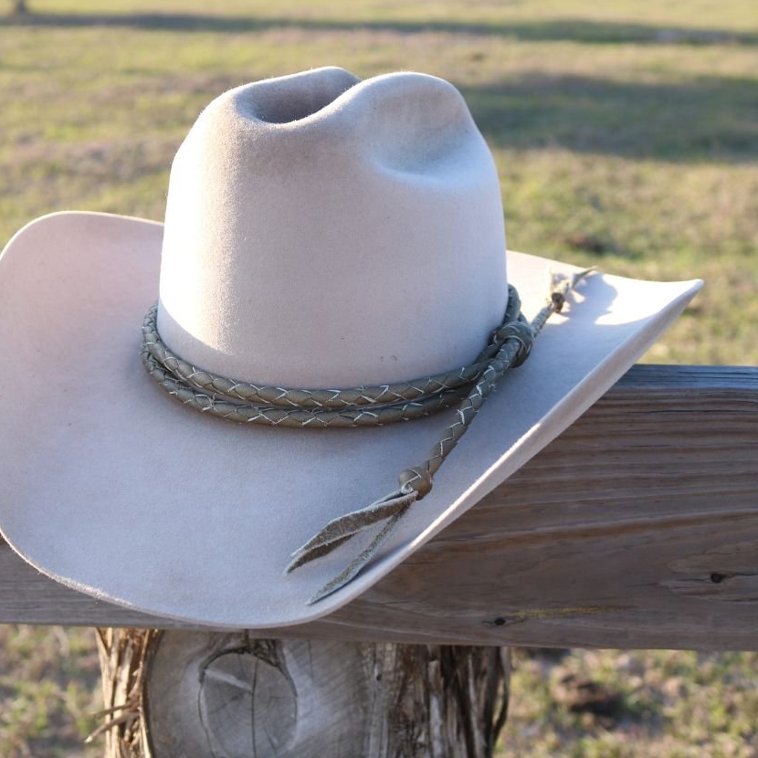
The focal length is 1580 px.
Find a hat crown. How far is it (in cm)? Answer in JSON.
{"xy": [331, 232], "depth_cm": 71.6}
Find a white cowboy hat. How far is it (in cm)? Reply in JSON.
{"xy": [276, 304], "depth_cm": 73.0}
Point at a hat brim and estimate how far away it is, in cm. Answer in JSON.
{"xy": [221, 476], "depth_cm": 72.3}
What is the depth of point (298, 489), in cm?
71.1
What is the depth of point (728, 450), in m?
0.73
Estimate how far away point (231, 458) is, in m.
0.73
